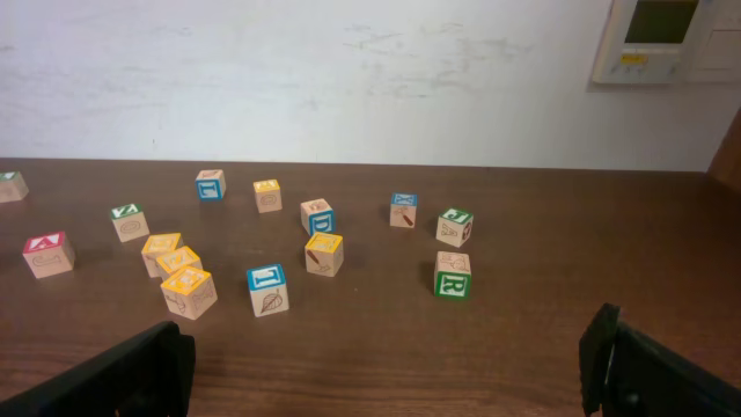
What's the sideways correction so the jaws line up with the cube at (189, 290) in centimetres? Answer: The off-center distance of the cube at (189, 290) from the gripper centerline is 15.1 centimeters left.
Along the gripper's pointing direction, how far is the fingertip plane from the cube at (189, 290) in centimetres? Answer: Moving straight along its axis, the tool tip reaches the level of the cube at (189, 290) after 18.4 centimeters.
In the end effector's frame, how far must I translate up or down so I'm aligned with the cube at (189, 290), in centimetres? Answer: In the gripper's frame, the vertical correction needed to align with the cube at (189, 290) is 12.3 centimeters down.
